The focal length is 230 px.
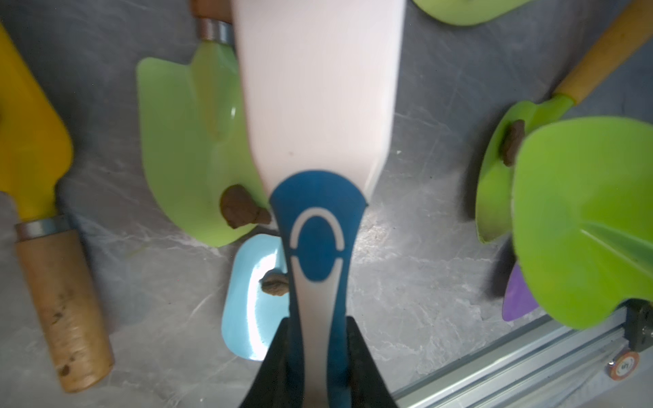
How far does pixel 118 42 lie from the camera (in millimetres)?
115

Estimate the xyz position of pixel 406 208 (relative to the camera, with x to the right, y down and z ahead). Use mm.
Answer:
(65, 6, 170)

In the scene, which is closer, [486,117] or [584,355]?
[486,117]

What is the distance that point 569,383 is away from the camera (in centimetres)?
26.6

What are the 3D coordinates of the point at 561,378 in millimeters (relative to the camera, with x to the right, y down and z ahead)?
(278, 192, 262)

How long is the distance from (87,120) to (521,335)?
0.398 m

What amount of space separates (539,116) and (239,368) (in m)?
0.285

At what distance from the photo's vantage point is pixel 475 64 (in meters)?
0.154

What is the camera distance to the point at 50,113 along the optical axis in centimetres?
10.5

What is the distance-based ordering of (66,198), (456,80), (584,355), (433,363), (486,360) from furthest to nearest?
(584,355) > (486,360) > (433,363) > (456,80) > (66,198)

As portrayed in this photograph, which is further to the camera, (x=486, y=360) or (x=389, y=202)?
(x=486, y=360)

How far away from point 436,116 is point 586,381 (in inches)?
14.43

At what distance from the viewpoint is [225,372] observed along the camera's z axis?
0.570 feet

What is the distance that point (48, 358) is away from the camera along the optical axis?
0.146 metres

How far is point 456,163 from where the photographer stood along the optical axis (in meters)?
0.169

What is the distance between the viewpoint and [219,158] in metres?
0.134

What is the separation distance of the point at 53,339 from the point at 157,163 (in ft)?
0.322

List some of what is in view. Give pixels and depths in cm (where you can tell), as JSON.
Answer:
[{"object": "light-blue blade", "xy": [248, 311], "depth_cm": 15.3}, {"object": "white brush", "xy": [318, 88]}]
